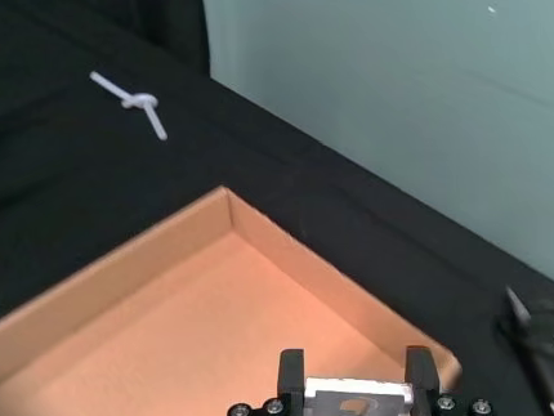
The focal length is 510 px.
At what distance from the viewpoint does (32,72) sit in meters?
0.563

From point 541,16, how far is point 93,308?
54.4cm

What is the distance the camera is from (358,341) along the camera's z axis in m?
0.327

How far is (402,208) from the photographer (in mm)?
411

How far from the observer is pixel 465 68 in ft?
2.130

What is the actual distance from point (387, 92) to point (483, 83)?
16.2cm

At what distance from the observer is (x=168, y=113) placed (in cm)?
50.9

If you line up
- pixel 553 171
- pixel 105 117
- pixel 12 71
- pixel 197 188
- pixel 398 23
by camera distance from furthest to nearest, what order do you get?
1. pixel 398 23
2. pixel 553 171
3. pixel 12 71
4. pixel 105 117
5. pixel 197 188

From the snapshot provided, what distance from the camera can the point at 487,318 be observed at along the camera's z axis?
13.31 inches

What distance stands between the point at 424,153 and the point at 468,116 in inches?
4.34

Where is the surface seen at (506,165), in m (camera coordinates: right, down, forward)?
(0.319, -0.059, 0.680)

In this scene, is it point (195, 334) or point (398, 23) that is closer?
point (195, 334)

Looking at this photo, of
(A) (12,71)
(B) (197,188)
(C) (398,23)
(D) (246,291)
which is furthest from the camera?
(C) (398,23)

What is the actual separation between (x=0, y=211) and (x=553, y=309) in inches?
16.61

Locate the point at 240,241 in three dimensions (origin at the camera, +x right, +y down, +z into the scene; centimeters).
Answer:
(-2.7, 2.5, 38.9)

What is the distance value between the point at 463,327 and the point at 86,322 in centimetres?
24.9

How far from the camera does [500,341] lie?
32.5 cm

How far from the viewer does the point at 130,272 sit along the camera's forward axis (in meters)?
0.344

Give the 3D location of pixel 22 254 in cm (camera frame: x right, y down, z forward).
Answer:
(-18.6, 3.4, 38.6)

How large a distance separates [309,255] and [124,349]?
131 mm

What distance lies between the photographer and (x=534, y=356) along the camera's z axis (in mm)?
301

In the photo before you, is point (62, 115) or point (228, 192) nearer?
point (228, 192)

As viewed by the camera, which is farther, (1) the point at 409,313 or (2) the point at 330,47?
(2) the point at 330,47
